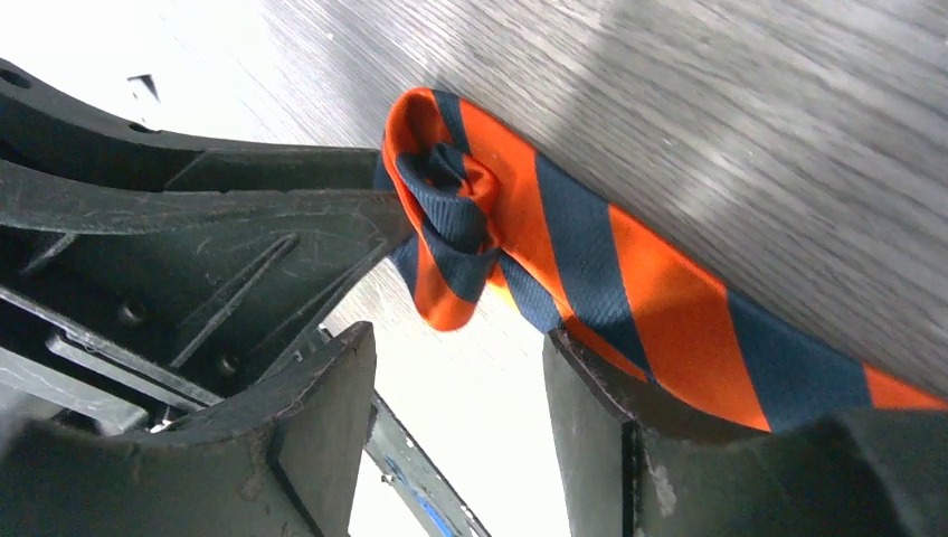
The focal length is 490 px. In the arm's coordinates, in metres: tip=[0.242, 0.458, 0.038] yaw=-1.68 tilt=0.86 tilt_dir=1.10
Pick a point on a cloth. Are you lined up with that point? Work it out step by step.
Cloth: pixel (521, 232)
Going straight down, the gripper lands at: (458, 333)
Gap right in the picture ≈ 0.008 m
Gap up in the picture ≈ 0.033 m
Picture right, in the arm's axes = (cos(yaw), sin(yaw)) = (cos(-1.68), sin(-1.68)) = (-0.109, -0.994)
Picture up, in the arm's axes = (-sin(yaw), cos(yaw)) = (0.994, -0.109)
Move = gap right · picture right + gap up · picture up = 0.008 · (-0.109, -0.994) + 0.033 · (0.994, -0.109) = (0.032, -0.012) m
Target = tip + move = (0.242, 0.458) + (0.032, -0.012) = (0.274, 0.446) m
Distance to move = √(0.032² + (-0.012)²) = 0.034 m
Lined up (within 0.02 m)? 0.034 ≥ 0.02, so no
